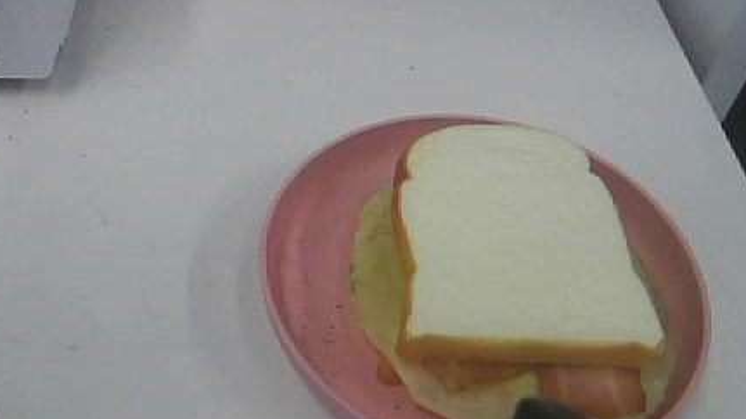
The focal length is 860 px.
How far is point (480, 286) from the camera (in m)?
0.377
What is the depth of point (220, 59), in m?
0.561
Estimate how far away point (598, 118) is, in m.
0.526
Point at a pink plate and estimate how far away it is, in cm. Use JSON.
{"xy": [315, 212], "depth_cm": 45.5}
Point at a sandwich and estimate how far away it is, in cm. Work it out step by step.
Location: (504, 291)
Opposite edges: (369, 339), (627, 243)
Size in pixels = sqrt((627 - 369)**2 + (339 - 243)**2) = 275 px
Actual size ~ 12.3 cm
Depth = focal length * actual size / size in pixels = 860 * 12.3 / 275 = 38.5 cm
